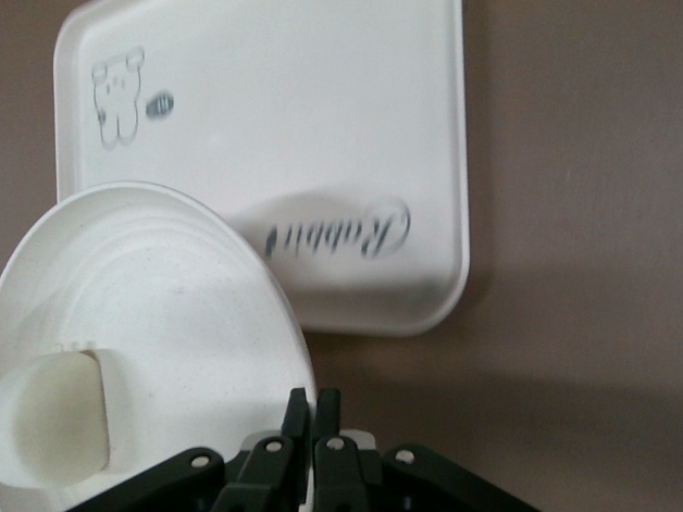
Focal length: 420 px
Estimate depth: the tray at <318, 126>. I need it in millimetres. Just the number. 223
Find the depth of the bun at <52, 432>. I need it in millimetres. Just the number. 182
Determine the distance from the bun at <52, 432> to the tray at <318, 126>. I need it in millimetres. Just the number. 190
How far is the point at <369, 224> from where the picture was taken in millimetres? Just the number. 210
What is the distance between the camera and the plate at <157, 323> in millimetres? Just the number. 192
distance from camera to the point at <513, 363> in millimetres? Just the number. 182
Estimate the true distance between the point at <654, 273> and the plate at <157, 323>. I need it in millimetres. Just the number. 208
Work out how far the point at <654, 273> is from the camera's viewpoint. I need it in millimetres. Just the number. 159
